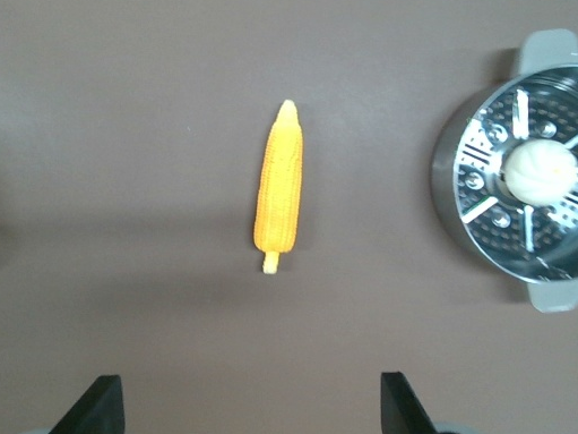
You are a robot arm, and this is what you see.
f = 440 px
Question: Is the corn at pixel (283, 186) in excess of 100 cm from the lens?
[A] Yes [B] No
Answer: B

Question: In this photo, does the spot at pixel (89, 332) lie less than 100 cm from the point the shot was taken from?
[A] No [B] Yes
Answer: B

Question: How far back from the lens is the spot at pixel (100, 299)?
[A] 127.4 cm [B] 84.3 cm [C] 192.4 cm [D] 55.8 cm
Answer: D

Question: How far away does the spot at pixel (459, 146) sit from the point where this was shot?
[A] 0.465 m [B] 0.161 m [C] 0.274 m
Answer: A

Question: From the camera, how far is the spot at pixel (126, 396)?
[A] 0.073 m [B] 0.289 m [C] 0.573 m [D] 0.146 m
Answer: C

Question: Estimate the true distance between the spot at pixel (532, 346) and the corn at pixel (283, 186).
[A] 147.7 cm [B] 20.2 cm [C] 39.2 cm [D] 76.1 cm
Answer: C

